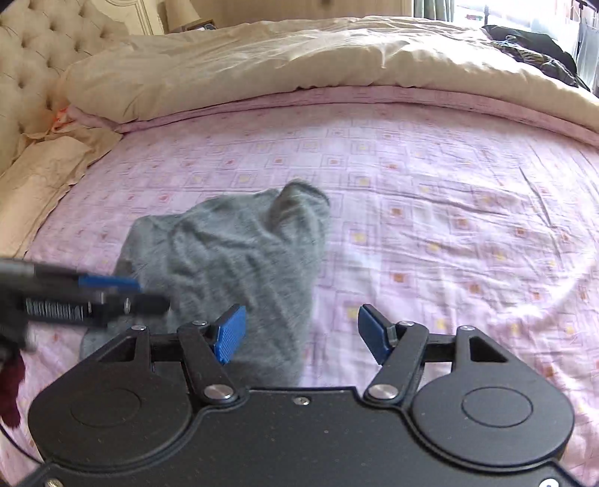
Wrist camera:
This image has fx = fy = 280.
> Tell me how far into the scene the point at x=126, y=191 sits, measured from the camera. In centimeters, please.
I'd say 44.2 centimeters.
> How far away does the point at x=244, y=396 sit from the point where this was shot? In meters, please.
Around 0.056 meters.
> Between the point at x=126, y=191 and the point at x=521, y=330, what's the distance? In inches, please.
Somewhere around 24.7 inches.
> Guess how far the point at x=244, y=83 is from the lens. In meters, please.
Depth: 0.518 meters.
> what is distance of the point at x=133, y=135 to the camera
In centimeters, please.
About 61.4 centimeters.
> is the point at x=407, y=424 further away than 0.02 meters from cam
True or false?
True.
